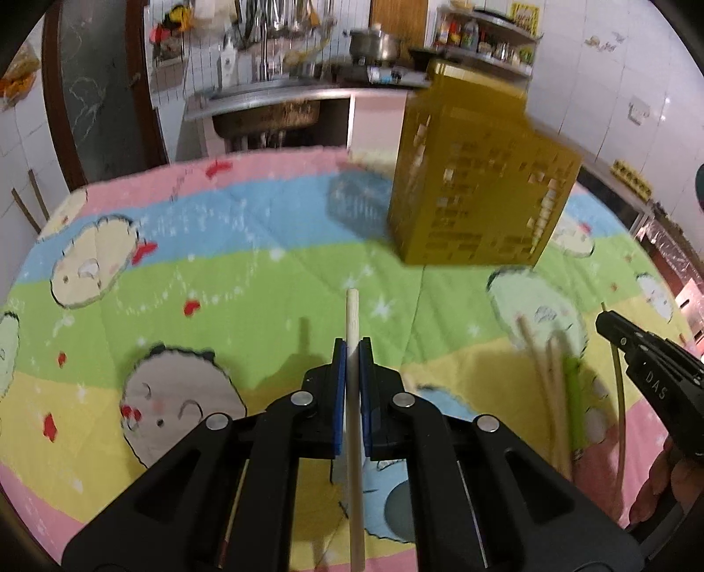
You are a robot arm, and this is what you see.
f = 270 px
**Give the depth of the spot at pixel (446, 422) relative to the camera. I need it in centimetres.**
6.7 centimeters

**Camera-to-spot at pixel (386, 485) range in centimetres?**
11.3 centimeters

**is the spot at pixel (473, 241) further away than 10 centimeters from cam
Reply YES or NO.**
YES

